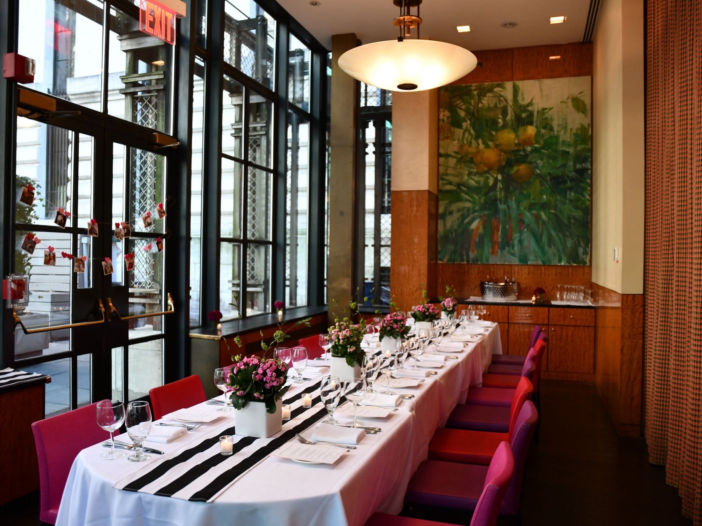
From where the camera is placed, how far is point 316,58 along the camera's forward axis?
8709 mm

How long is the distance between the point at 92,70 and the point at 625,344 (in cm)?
517

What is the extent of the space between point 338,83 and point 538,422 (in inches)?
197

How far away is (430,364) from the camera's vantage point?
14.2 ft

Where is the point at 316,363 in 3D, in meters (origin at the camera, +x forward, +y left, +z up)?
(4.19, 0.25, -0.71)

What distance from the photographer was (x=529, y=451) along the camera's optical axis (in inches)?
198

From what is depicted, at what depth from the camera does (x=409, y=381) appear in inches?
145

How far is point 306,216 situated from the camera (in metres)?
8.62

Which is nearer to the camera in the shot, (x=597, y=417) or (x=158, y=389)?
(x=158, y=389)

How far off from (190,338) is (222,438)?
3336mm

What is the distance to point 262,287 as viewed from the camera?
7456 mm

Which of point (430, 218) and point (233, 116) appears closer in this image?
point (233, 116)

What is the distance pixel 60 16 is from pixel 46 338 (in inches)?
94.8

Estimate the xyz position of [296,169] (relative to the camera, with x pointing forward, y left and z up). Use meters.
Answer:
(8.33, 0.77, 1.32)

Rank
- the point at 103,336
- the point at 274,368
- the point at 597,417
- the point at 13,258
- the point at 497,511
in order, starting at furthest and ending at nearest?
the point at 597,417 → the point at 103,336 → the point at 13,258 → the point at 274,368 → the point at 497,511

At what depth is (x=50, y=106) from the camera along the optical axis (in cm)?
403

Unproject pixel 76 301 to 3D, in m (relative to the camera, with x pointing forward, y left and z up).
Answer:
(4.47, 2.10, -0.30)

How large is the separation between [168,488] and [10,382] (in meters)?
2.02

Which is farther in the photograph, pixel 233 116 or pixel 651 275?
pixel 233 116

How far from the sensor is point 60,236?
431cm

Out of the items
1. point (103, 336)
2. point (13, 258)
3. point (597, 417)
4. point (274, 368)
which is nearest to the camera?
point (274, 368)

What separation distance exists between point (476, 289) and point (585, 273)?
1.55 metres

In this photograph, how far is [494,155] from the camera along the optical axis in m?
8.76
